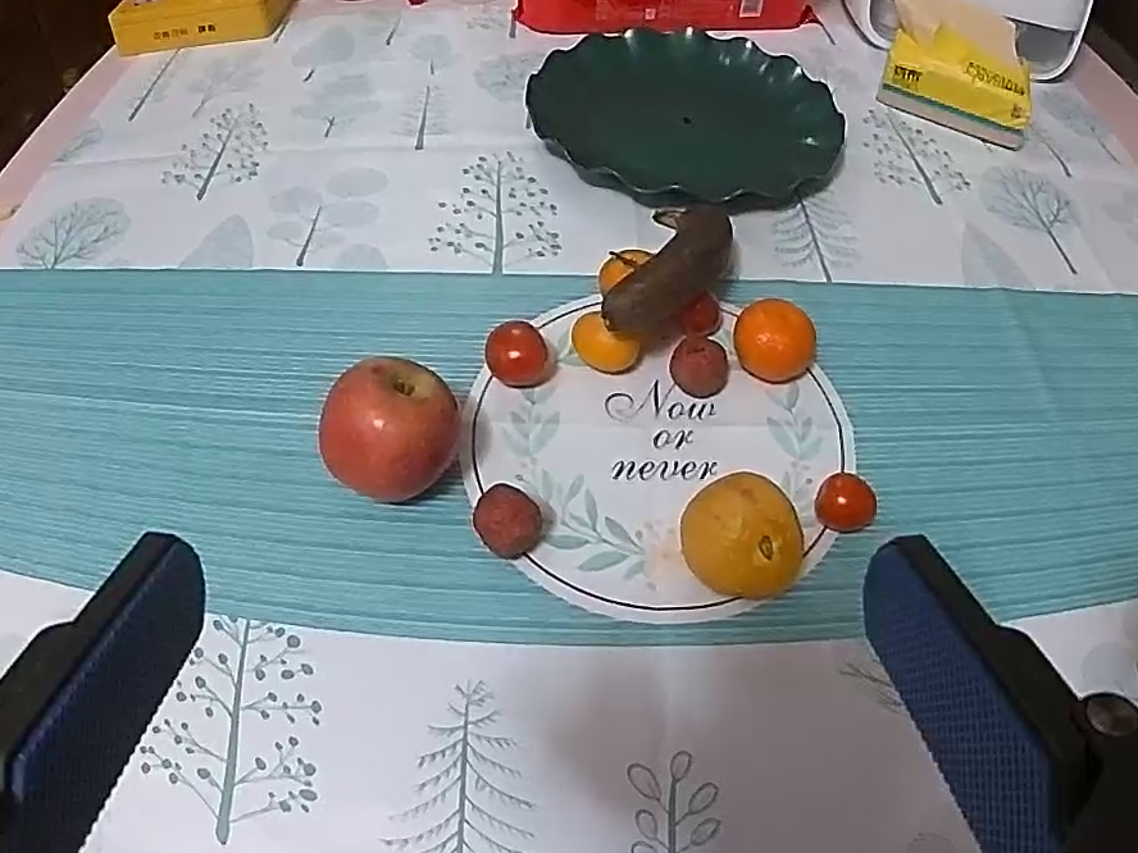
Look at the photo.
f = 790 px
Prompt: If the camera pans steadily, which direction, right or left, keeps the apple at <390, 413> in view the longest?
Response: left

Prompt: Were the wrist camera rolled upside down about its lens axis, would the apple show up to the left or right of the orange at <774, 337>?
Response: right

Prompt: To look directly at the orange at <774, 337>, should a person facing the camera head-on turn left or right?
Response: left

